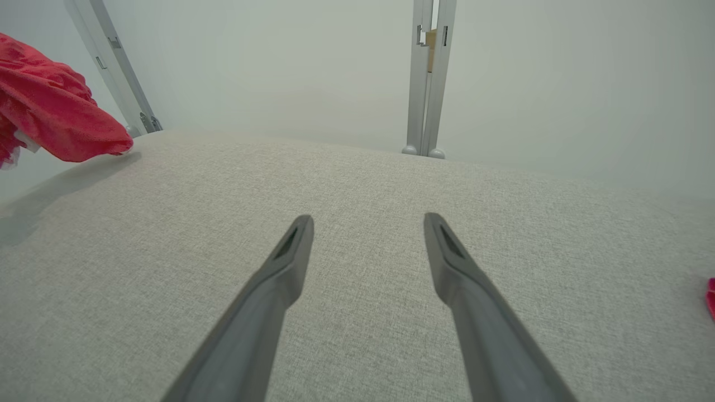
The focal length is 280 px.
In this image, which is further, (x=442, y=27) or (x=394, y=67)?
(x=394, y=67)

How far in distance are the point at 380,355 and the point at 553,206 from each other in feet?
0.79

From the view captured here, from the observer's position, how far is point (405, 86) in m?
0.62

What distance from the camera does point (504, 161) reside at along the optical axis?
62.3 centimetres

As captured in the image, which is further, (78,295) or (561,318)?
(78,295)

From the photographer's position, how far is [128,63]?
898mm

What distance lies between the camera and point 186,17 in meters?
0.72

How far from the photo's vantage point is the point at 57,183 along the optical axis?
38.2 centimetres

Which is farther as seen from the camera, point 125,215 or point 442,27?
point 442,27

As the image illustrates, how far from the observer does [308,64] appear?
674 mm

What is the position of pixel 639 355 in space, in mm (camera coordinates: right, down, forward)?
(180, 99, 164)

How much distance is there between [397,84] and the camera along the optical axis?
24.45 inches

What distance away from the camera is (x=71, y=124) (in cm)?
34.3

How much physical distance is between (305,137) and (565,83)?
0.62 m

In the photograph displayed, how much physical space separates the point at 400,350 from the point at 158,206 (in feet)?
0.99

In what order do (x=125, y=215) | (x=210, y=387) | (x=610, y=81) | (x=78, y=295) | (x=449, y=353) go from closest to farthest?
(x=210, y=387), (x=449, y=353), (x=78, y=295), (x=125, y=215), (x=610, y=81)

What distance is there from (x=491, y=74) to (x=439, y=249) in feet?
1.89

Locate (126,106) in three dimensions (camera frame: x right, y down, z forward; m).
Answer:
(-0.776, -0.316, 0.900)

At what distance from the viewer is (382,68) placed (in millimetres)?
615

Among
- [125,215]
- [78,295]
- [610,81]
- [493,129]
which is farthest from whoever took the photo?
[493,129]

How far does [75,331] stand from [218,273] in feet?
0.37

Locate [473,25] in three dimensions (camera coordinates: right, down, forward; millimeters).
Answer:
(219, -327, 507)

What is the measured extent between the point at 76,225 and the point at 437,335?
0.39m
